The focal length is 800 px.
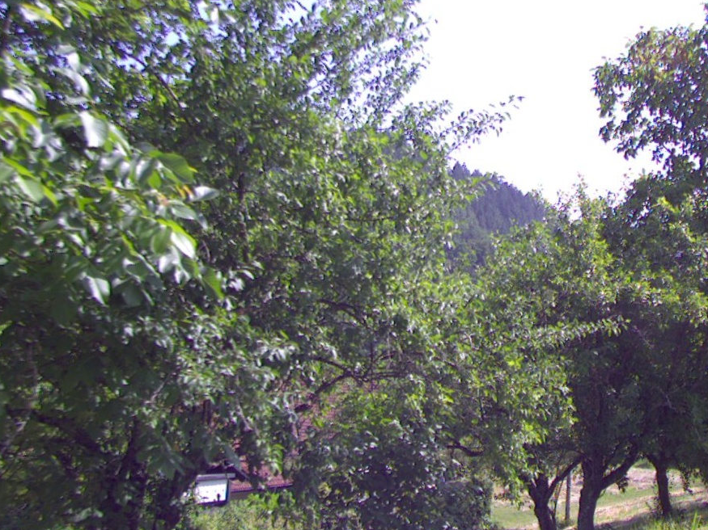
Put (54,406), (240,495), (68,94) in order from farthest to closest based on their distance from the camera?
(240,495) → (54,406) → (68,94)

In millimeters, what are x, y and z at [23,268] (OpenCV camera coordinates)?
(-1549, 25, 3960)

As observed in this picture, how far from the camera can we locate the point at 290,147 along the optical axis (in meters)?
5.18

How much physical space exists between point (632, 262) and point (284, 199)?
5356mm

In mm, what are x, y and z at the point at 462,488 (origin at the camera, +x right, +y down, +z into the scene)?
(4431, 8745, 31791)

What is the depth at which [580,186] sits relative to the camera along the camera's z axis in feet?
34.1

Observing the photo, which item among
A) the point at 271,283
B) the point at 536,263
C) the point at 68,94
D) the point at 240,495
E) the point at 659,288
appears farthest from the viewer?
the point at 240,495

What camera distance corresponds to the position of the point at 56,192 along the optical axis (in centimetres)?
349

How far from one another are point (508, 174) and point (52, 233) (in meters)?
2.81

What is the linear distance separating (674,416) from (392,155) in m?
6.73

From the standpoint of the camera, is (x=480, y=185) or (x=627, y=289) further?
(x=627, y=289)

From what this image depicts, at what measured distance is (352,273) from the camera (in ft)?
17.4

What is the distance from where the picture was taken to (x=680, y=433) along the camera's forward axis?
9.76 m

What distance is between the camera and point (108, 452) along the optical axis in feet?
24.5

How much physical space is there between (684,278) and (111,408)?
6719 millimetres

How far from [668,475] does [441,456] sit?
45.5 feet

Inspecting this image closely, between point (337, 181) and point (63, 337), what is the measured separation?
2457mm

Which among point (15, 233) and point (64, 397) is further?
point (64, 397)

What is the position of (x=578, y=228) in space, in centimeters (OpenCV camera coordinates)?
(264, -42, 930)

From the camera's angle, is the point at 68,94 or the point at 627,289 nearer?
the point at 68,94

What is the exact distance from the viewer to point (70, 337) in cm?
473

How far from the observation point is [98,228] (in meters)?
3.73

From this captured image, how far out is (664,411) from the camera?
33.6 feet
